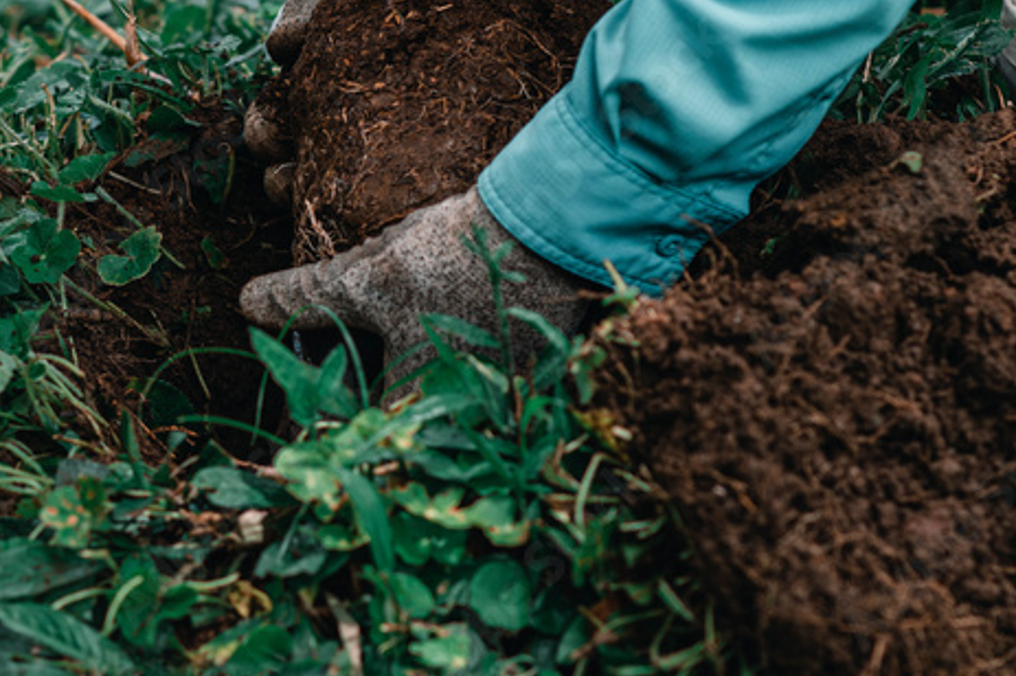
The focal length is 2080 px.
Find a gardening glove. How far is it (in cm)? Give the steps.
Location: (426, 286)
Edge pixels: (242, 295), (593, 286)
Size in the image = √((593 − 242)² + (295 − 286)²) = 351 px
True size ≈ 12.4 cm
Distance = focal length × true size ÷ size in the image = 2080 × 12.4 ÷ 351 = 73.5 cm
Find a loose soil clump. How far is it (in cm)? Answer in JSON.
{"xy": [422, 88], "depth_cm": 79.6}
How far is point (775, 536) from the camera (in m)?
0.64
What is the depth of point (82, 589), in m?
0.71
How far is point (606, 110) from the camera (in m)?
0.70
